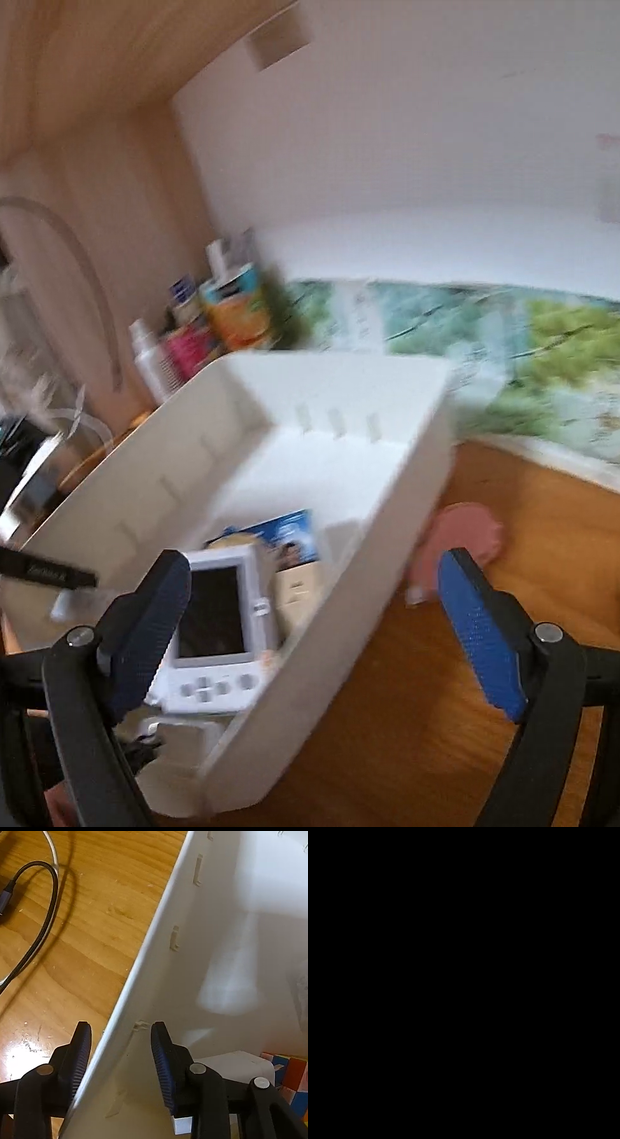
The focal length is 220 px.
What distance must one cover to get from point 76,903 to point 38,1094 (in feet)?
0.650

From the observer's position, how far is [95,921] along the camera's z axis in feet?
0.672

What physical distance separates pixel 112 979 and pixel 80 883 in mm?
115

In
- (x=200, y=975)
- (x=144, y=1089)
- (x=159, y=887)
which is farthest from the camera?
(x=159, y=887)

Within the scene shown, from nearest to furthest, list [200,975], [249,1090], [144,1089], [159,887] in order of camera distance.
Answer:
[249,1090], [144,1089], [200,975], [159,887]

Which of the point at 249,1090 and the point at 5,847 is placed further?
the point at 5,847

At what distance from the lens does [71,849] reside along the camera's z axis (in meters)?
0.215

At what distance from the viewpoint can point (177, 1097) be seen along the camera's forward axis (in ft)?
0.225

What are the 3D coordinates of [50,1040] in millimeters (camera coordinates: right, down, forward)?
(-101, 57, 192)

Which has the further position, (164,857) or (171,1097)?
(164,857)

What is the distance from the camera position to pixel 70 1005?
0.196 meters

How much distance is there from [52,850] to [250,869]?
0.729 feet

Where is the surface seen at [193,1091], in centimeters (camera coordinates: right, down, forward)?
(1.6, 3.9, 7.2)

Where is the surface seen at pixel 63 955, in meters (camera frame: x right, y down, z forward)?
(-0.090, -0.030, 0.201)

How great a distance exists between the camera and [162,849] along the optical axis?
0.707 feet

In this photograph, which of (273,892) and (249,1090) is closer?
(249,1090)

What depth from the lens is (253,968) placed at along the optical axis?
189 millimetres

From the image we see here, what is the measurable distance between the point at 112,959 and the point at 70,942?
0.156ft

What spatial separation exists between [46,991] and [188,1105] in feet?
0.594

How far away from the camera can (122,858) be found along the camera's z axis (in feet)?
0.701

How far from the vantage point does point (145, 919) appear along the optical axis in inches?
8.10

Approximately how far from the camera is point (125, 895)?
208 millimetres

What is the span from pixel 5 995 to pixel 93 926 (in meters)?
0.124
